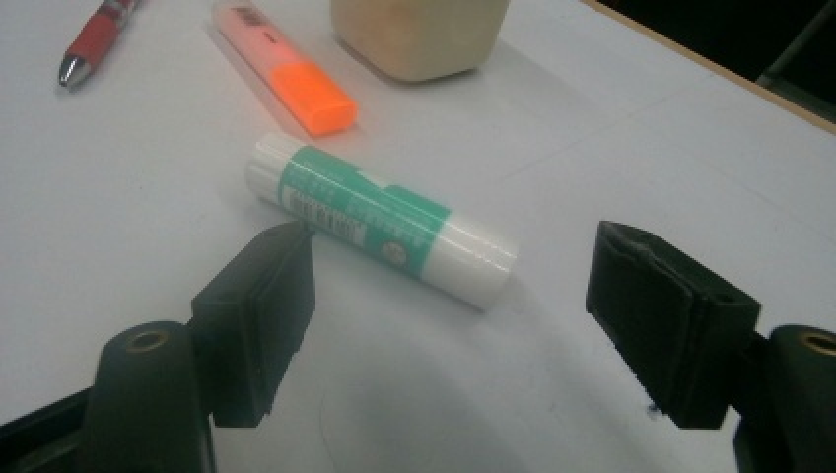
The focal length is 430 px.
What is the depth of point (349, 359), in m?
0.128
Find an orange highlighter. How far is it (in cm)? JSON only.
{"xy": [286, 66], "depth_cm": 20.1}
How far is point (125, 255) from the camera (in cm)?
13.6
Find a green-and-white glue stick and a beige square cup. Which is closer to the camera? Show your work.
Green-and-white glue stick: pixel (381, 219), depth ~ 13.9 cm
Beige square cup: pixel (420, 32), depth ~ 21.2 cm
Depths: 13.9 < 21.2
Closer: green-and-white glue stick
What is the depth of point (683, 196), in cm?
22.3
